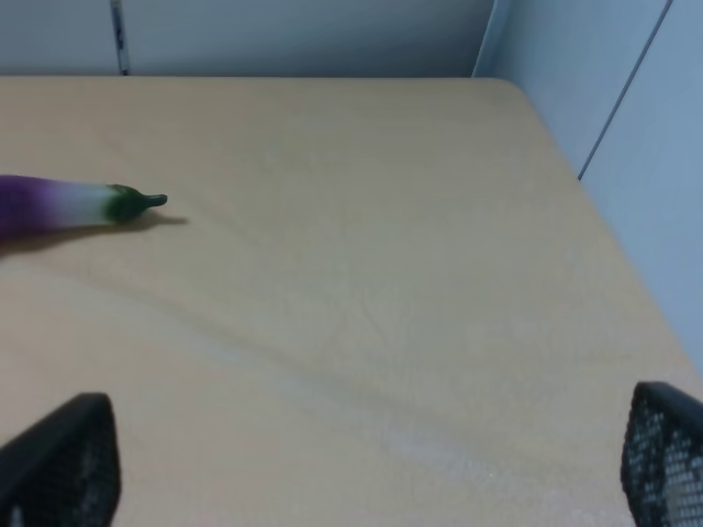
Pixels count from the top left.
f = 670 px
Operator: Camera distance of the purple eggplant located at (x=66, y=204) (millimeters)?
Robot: Looks like 486mm.
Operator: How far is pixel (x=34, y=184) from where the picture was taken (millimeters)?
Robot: Close to 481mm.
